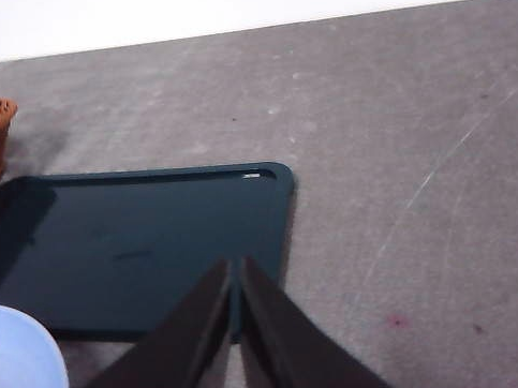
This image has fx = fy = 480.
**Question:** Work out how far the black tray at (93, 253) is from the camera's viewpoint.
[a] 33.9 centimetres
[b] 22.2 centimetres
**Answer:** a

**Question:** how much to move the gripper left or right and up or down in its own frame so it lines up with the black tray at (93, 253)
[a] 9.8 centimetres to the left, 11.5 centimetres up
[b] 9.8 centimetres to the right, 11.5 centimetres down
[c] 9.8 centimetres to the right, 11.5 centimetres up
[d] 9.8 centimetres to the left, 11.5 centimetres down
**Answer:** d

